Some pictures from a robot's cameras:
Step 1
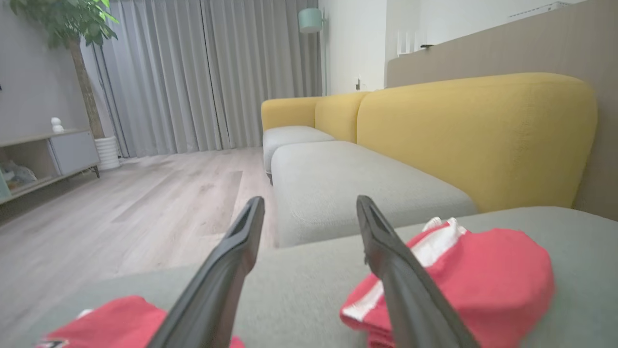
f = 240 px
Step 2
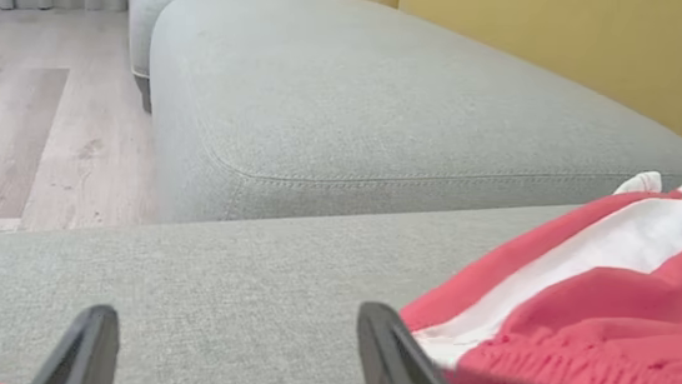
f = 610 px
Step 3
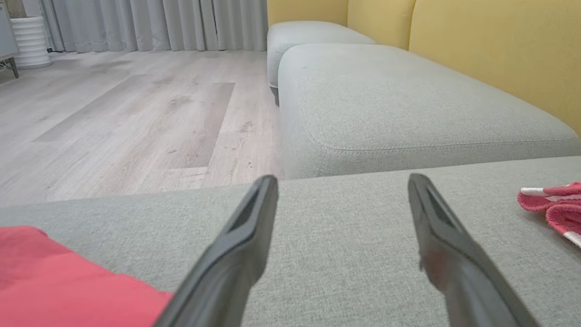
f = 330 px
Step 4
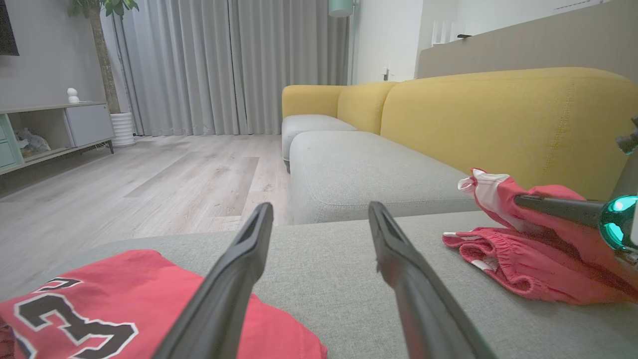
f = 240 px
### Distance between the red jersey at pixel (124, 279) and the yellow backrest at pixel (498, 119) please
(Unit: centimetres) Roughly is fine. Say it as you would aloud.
ninety-five centimetres

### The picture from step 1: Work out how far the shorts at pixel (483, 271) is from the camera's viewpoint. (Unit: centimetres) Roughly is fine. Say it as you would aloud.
twenty-nine centimetres

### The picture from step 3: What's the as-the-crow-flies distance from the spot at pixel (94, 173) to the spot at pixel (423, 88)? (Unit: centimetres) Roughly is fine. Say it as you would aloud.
one hundred eight centimetres

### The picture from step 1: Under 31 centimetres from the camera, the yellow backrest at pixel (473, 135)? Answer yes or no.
no

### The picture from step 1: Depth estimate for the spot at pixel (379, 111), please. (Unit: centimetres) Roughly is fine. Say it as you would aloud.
one hundred thirty-three centimetres

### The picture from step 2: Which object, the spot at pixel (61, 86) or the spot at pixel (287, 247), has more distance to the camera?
the spot at pixel (61, 86)

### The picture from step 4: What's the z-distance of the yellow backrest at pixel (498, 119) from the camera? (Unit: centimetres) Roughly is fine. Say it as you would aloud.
seventy-four centimetres

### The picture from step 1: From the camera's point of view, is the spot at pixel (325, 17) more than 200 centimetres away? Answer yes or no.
yes

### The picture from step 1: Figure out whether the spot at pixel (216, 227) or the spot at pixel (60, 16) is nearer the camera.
the spot at pixel (216, 227)

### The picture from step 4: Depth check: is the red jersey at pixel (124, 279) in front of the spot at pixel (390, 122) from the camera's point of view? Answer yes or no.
yes

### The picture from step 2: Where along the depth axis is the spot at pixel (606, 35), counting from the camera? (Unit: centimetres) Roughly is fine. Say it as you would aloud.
ninety-four centimetres

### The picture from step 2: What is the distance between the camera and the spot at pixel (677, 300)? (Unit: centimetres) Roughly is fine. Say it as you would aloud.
twenty-six centimetres

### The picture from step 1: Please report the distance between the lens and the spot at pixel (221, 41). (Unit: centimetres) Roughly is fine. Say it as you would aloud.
three hundred ten centimetres

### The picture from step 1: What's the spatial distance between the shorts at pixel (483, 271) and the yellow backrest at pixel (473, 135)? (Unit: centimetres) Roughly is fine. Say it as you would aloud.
fifty-nine centimetres

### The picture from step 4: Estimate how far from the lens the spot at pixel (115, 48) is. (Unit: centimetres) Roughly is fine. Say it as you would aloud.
two hundred eighty-eight centimetres

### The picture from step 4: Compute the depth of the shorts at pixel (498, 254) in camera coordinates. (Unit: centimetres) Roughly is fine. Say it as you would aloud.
twenty-six centimetres

